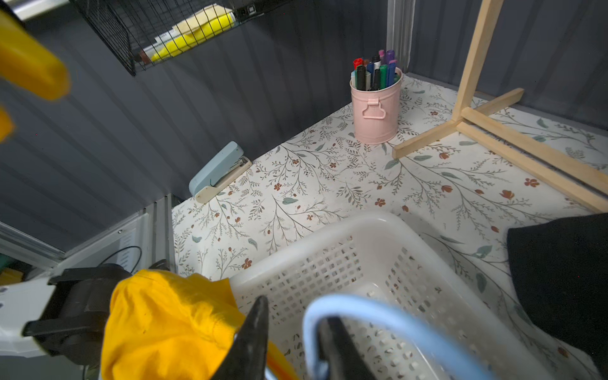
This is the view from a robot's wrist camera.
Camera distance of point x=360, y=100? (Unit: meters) 0.401 meters
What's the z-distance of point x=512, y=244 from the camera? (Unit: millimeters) 264 millimeters
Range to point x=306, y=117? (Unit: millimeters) 601 millimeters
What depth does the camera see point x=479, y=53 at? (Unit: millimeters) 321 millimeters
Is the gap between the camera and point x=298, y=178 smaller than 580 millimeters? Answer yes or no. Yes
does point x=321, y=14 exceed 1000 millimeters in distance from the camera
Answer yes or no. No
